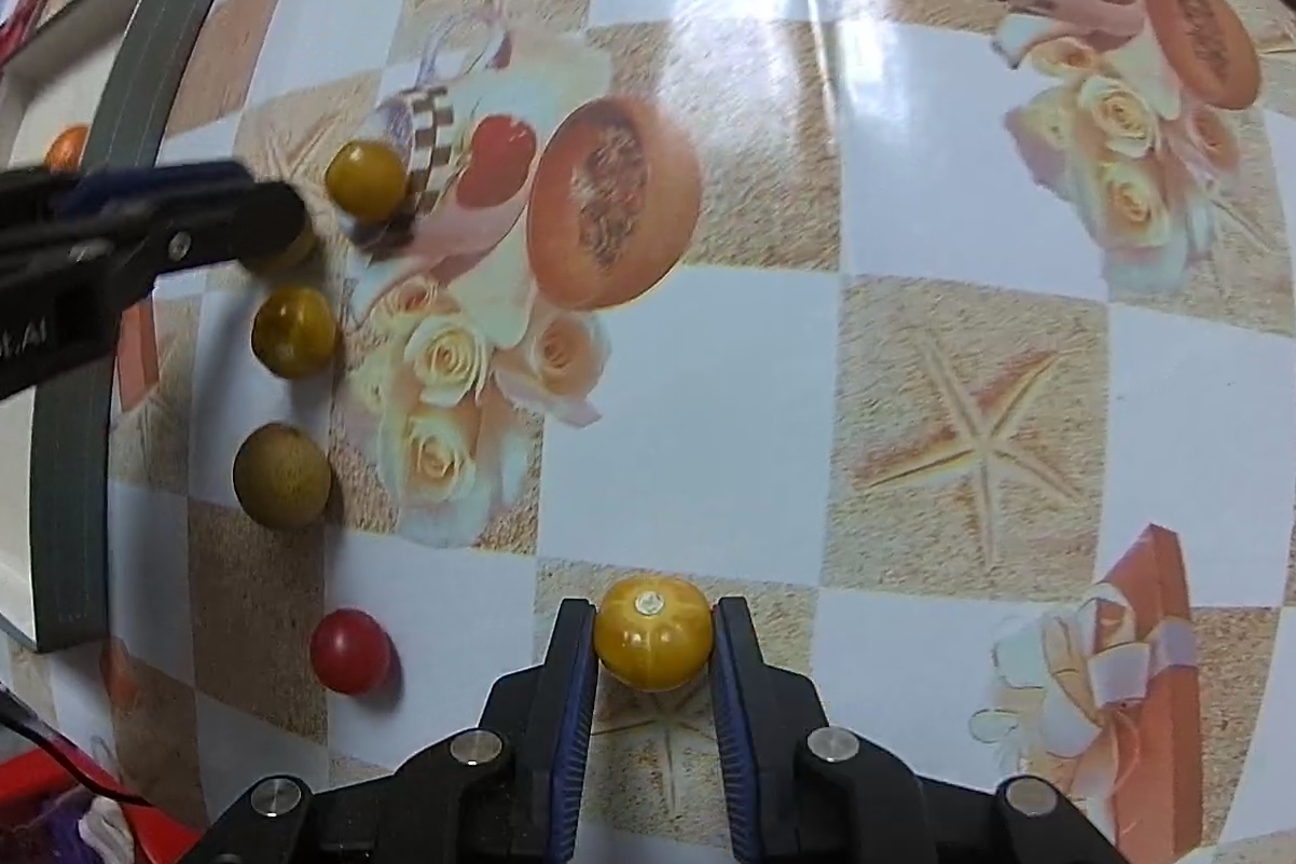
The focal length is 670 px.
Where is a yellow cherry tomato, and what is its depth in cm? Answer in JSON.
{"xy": [650, 642], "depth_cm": 10.4}
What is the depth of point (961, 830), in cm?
6.0
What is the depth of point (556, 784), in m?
0.070
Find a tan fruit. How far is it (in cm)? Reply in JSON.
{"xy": [283, 475], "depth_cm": 14.4}
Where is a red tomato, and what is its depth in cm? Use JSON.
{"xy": [349, 650], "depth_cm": 14.4}
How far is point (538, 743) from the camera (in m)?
0.076
